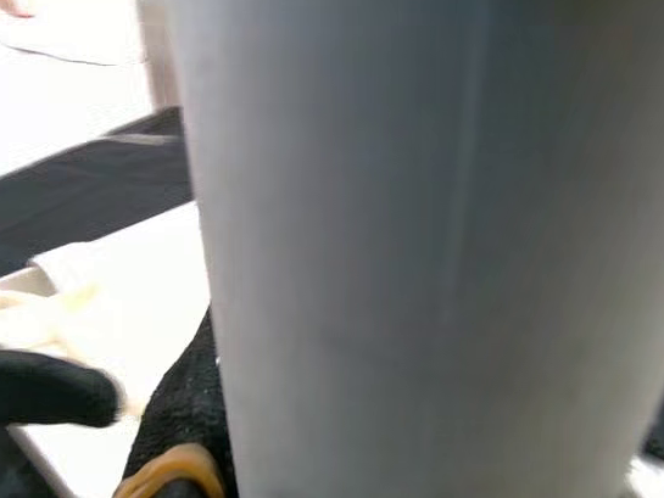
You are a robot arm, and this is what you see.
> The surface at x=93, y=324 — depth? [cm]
The depth is 31.1 cm.
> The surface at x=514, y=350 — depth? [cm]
Close to 5.2 cm.
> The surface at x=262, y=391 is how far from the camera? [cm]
About 6.2 cm.
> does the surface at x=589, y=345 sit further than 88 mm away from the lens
nope
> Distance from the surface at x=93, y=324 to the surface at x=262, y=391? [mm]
Close to 290 mm.
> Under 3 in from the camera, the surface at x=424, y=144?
yep
